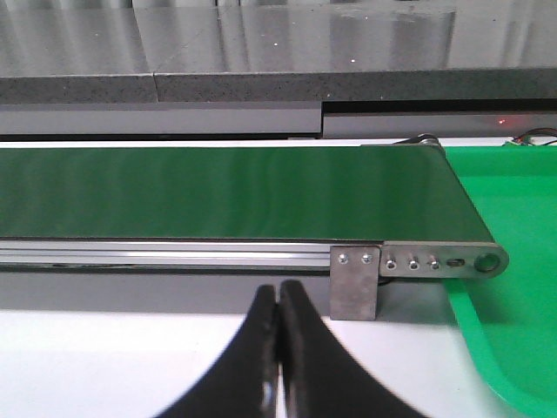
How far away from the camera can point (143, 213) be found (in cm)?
32.8

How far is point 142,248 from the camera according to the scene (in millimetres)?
302

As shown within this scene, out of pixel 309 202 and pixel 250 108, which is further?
pixel 250 108

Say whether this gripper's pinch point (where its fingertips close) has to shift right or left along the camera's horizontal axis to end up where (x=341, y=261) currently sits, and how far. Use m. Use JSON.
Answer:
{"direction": "right", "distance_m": 0.042}

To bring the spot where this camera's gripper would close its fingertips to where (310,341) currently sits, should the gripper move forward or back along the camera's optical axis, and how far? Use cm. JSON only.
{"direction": "back", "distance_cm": 3.4}

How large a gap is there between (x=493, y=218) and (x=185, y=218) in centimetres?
29.7

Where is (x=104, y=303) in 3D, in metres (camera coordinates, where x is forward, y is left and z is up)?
(0.346, 0.138, -0.084)

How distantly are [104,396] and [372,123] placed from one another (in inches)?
18.25

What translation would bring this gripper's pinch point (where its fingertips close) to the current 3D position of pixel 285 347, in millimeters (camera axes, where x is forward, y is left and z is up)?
(-28, 1, 2)

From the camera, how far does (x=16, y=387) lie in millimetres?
283

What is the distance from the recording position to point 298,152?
407mm

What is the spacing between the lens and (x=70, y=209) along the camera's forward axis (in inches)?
13.24

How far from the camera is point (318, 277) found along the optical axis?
359 mm

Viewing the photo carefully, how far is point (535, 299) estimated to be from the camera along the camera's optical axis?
328 mm

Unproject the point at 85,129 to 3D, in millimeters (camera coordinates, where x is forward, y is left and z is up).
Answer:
(622, 274, 100)

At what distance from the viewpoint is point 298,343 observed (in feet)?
0.271

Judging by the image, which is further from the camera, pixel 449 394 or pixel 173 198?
pixel 173 198

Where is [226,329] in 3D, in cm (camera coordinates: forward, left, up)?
(32.0, 3.6, -9.7)

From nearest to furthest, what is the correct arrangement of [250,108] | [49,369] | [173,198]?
[49,369] < [173,198] < [250,108]

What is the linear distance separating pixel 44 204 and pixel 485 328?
1.134 ft

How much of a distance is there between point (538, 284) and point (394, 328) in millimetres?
127

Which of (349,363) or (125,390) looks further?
(125,390)

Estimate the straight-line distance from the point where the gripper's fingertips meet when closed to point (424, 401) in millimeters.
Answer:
196

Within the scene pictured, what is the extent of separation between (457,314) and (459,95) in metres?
0.354

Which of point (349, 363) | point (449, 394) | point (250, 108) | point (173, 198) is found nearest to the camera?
point (349, 363)

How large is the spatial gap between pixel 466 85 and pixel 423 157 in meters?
0.213

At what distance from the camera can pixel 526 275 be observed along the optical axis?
350 mm
